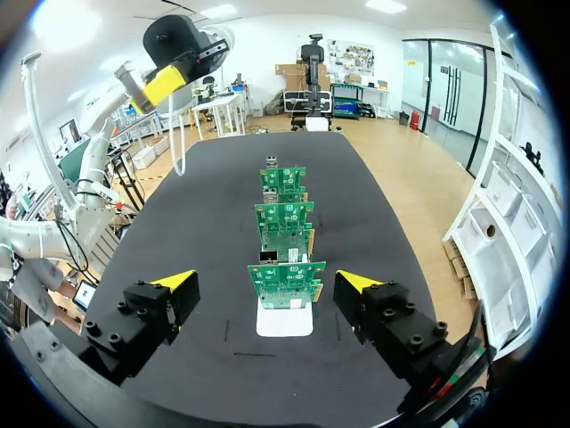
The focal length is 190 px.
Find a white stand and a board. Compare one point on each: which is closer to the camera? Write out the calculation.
White stand: pixel (276, 323), depth ≈ 23.0 cm
Board: pixel (281, 180), depth ≈ 27.2 cm
Depths: 23.0 < 27.2
Closer to the camera: white stand
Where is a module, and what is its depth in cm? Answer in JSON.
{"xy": [289, 285], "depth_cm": 17.6}
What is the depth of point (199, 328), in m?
0.228
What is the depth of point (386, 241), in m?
0.317
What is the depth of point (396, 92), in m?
3.052
